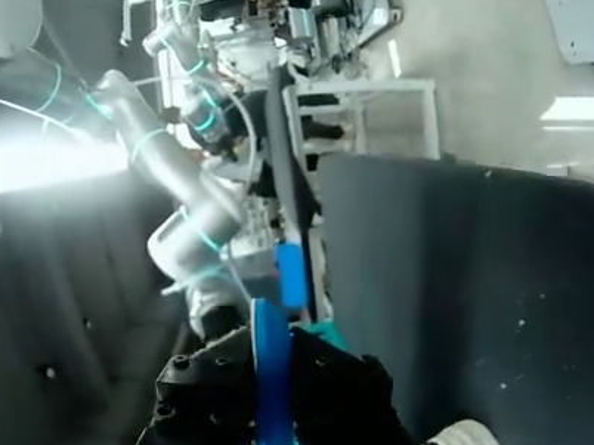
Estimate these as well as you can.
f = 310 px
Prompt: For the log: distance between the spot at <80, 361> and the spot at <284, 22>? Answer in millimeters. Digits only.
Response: 4598

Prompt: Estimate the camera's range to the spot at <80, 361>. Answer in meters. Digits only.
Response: 2.632

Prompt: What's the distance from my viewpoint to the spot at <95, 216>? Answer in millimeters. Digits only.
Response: 3852

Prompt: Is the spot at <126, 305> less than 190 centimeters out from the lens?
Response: No

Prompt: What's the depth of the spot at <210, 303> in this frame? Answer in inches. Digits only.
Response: 18.3

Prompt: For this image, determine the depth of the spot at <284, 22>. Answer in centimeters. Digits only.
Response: 316.7

